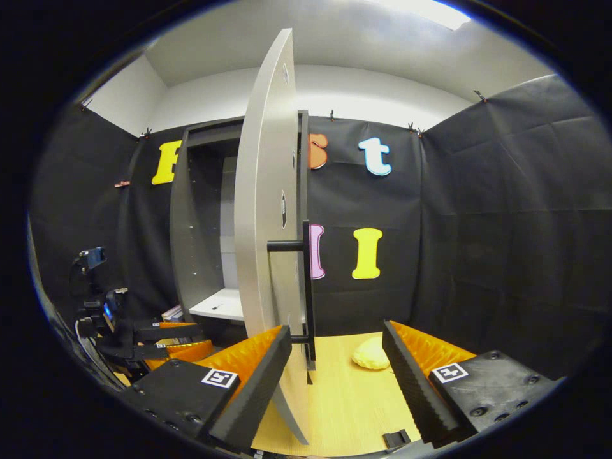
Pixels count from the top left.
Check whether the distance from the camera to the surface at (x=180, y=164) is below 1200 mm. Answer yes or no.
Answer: yes
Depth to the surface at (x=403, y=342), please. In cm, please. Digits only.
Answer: 9.9
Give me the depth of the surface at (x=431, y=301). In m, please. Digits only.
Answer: 0.889
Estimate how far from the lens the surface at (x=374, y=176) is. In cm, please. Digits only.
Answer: 104.3
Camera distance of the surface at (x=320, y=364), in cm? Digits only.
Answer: 63.5
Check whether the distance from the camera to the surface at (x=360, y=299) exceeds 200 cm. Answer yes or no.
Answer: no
